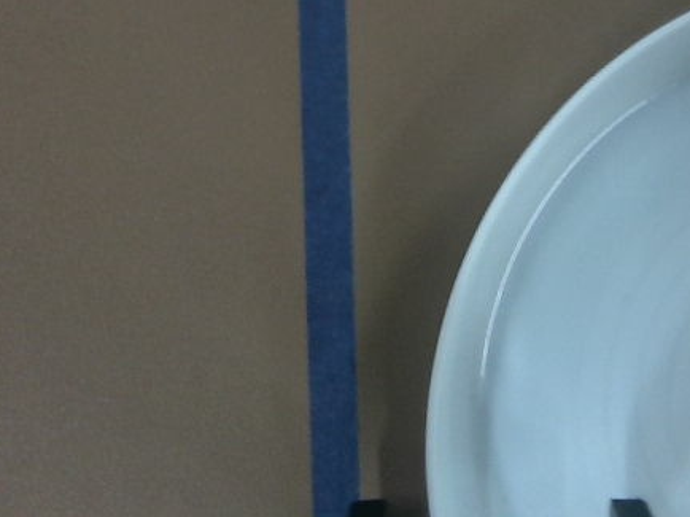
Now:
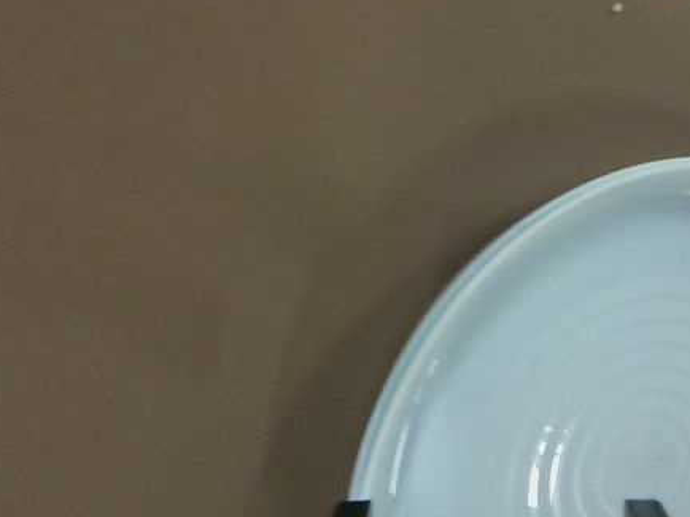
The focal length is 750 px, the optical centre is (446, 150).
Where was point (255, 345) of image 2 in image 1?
out of view
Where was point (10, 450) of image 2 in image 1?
out of view
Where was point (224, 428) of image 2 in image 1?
out of view
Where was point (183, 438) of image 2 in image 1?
out of view
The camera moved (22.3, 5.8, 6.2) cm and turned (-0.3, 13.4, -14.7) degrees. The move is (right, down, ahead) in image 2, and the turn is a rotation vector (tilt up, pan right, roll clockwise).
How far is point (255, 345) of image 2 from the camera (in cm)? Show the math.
Match in image 1: out of view, so can't triangulate
Depth by eye ≈ 19.1 cm
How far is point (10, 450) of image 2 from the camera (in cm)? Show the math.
Match in image 1: out of view, so can't triangulate
Depth by eye ≈ 17.3 cm
